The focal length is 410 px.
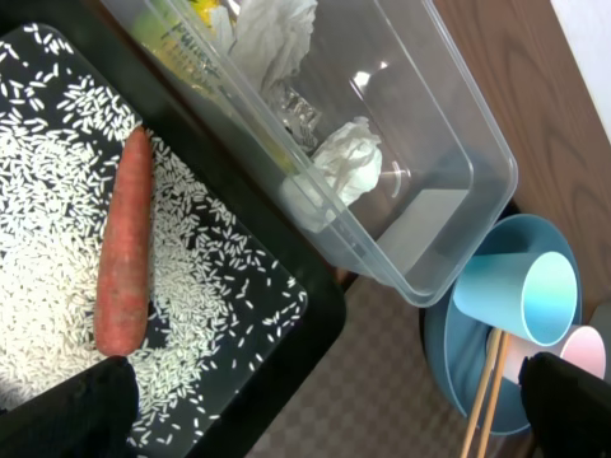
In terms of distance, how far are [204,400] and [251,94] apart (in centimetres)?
20.4

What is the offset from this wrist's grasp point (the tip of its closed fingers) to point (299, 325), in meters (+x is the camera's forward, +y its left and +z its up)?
(0.216, 0.008, -0.038)

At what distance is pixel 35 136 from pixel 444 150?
267 millimetres

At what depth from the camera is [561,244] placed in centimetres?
39.6

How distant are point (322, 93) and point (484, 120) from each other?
4.58 inches

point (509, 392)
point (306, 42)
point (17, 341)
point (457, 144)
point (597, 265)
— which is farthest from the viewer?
point (597, 265)

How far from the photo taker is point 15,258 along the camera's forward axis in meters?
0.231

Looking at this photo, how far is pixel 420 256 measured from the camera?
290 millimetres

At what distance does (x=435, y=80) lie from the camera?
27.2 cm

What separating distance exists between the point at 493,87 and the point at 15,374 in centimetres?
45.7

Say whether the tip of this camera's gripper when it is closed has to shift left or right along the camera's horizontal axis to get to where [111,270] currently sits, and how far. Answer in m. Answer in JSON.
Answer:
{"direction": "left", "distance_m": 0.110}

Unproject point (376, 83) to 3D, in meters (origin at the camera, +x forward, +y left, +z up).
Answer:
(0.309, -0.054, 0.110)

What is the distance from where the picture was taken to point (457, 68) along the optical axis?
253 mm

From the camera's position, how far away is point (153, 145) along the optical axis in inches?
10.31

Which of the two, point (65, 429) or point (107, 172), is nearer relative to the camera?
point (65, 429)

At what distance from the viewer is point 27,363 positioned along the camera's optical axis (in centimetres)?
23.4

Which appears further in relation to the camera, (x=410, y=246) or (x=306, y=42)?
(x=410, y=246)

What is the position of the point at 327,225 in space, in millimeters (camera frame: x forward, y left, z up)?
(276, -15, 2)

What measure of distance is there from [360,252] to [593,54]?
0.439m

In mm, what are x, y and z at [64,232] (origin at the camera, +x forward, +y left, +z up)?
(240, 136, -2)

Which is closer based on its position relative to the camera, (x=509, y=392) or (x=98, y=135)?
(x=98, y=135)

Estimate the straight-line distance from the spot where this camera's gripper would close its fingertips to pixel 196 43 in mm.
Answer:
158

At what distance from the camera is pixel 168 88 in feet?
0.873

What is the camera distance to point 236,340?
29.1 cm

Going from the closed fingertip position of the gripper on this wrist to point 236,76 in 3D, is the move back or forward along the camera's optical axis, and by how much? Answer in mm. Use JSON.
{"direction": "forward", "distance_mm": 92}

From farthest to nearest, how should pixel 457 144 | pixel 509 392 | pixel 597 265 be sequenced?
pixel 597 265
pixel 509 392
pixel 457 144

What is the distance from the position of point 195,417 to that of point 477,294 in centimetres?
24.6
